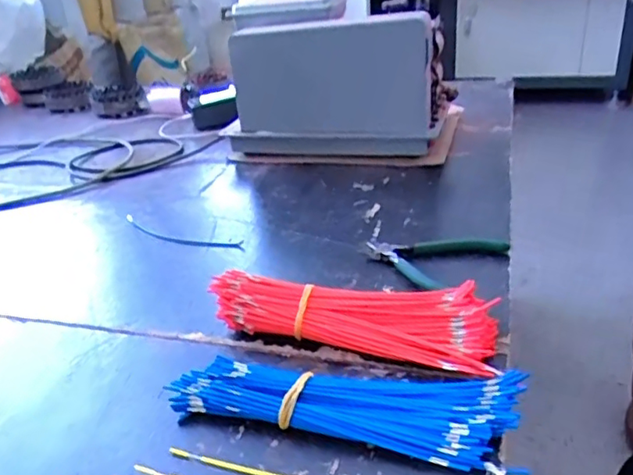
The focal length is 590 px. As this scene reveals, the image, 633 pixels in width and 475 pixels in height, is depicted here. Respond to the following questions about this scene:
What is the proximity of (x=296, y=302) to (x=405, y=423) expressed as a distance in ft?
0.508

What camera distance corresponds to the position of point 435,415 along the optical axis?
414 millimetres

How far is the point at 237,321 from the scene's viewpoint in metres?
0.529

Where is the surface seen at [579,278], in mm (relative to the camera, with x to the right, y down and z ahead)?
(731, 114, 1638)

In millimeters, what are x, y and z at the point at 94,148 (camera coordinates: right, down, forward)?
(-402, -161, 1069)

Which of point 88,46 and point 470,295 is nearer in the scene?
point 470,295

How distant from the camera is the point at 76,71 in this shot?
1751 mm

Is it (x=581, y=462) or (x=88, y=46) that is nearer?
(x=581, y=462)

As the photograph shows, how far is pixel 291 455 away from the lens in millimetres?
416

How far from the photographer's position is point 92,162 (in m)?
1.002

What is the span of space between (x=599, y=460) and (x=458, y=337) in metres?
0.729

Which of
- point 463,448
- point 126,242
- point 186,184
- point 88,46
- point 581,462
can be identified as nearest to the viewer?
point 463,448

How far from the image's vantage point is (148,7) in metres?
2.482

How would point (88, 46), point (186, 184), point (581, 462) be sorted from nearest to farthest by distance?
point (186, 184) < point (581, 462) < point (88, 46)

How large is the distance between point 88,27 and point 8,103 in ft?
2.572

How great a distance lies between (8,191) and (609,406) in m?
1.145

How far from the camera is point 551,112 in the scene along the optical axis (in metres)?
2.248

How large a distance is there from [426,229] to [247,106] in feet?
1.296

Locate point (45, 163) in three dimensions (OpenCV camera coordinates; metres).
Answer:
(-0.468, -0.128, 1.017)

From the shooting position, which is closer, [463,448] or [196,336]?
[463,448]

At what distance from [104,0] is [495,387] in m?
2.165

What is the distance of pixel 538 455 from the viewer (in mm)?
1037

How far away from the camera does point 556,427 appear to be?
3.560 ft
